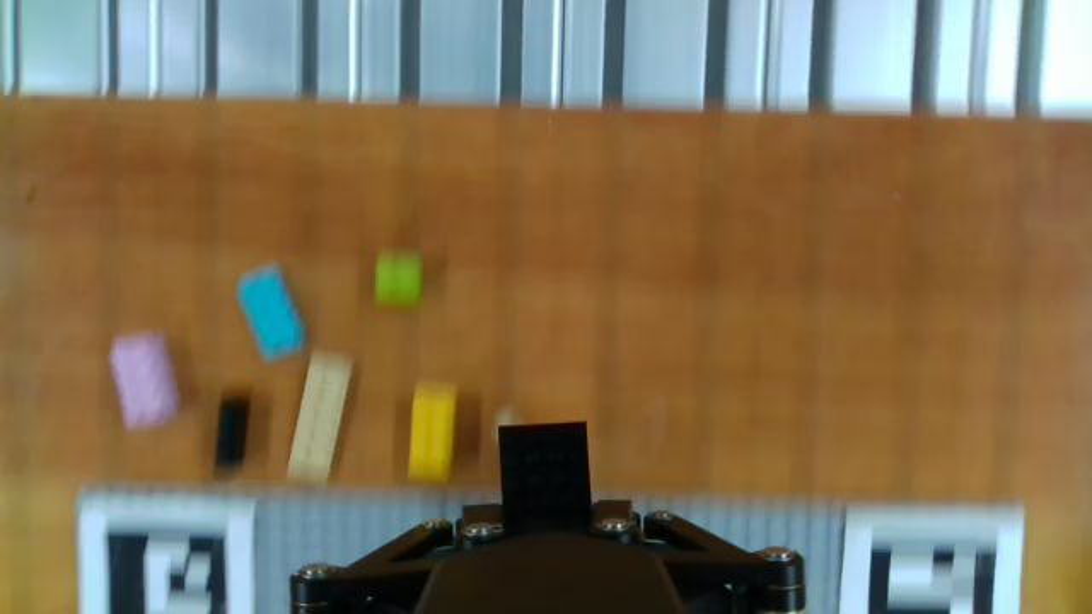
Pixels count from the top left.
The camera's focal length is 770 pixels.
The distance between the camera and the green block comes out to 30 cm.
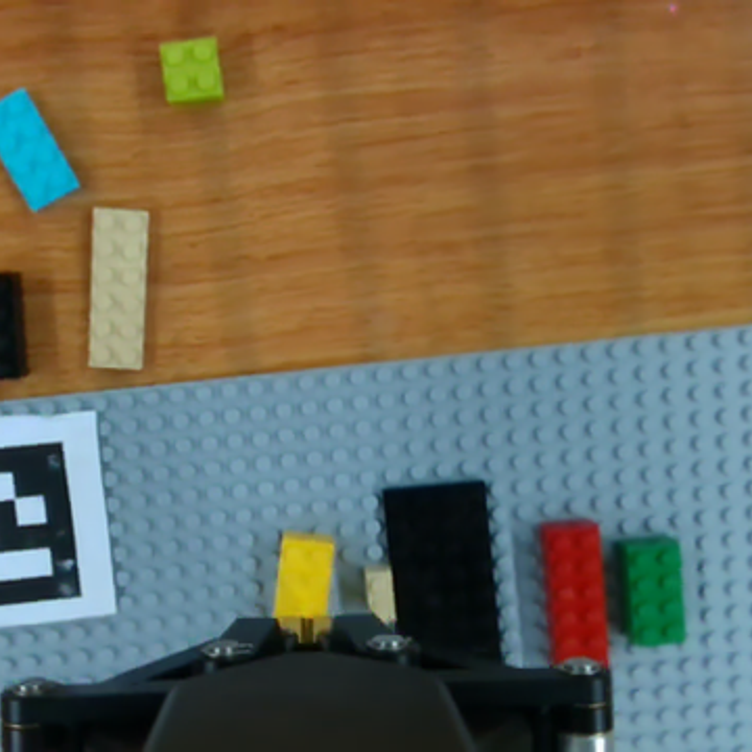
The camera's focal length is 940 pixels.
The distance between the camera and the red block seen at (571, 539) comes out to 29 cm.
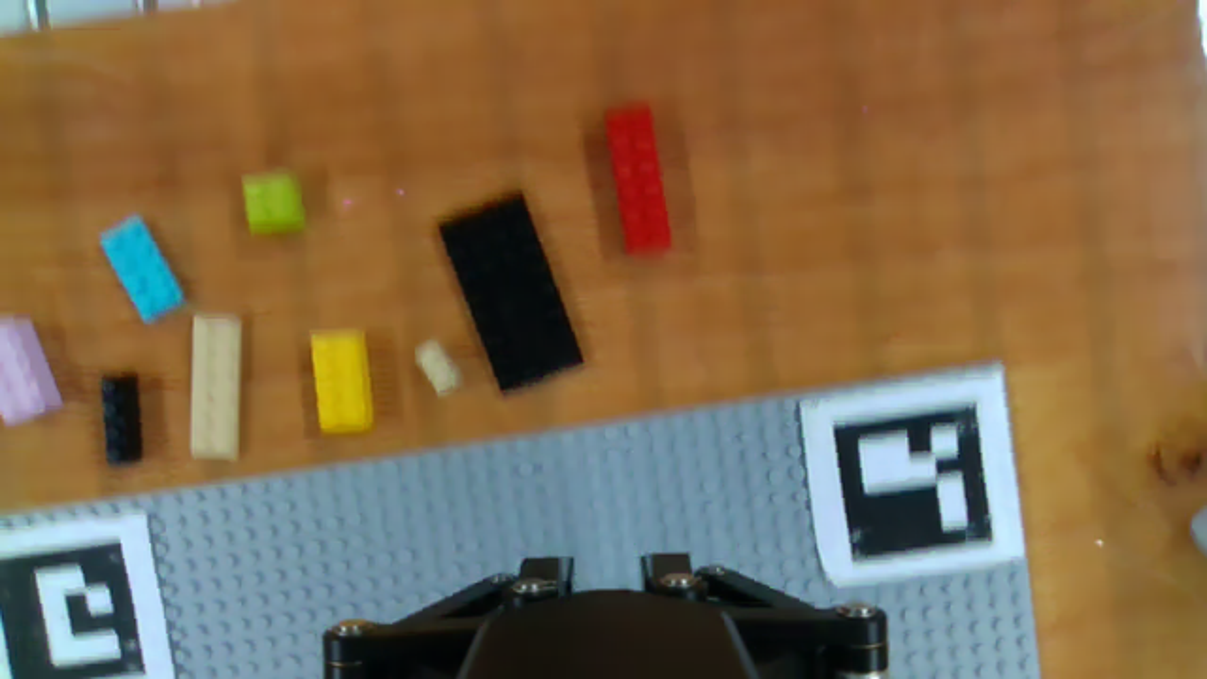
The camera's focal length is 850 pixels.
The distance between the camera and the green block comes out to 33 cm.
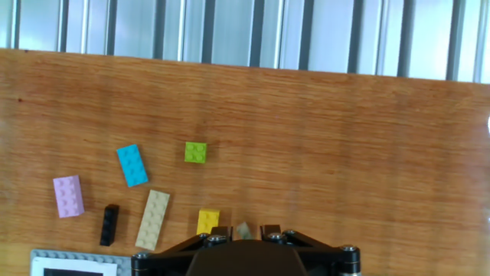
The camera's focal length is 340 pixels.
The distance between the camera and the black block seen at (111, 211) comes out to 28 cm.
